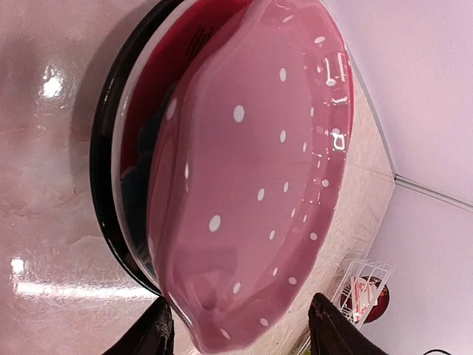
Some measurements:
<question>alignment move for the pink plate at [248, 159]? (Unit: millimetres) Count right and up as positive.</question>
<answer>(5, 38)</answer>
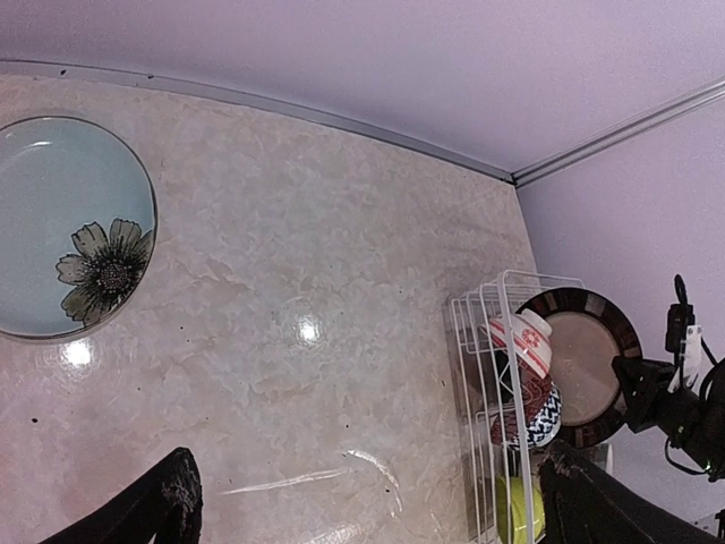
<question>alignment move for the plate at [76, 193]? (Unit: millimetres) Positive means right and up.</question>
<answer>(-253, 25)</answer>
